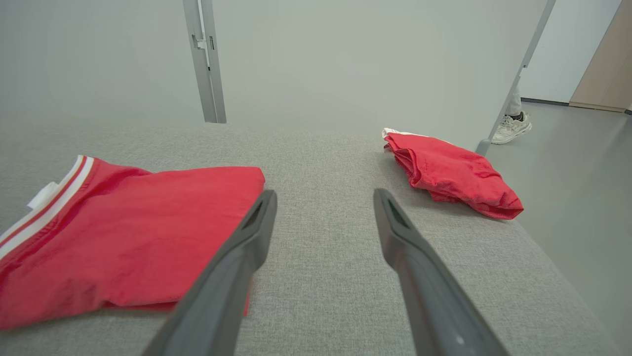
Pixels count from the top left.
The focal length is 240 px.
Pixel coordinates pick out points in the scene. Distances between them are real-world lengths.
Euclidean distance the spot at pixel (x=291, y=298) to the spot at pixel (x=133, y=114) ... 91.6 centimeters
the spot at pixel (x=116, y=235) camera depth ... 19.9 centimeters
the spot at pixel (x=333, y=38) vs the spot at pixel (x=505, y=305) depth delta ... 49.9 centimeters
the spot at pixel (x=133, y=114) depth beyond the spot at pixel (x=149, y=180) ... 55.3 centimeters
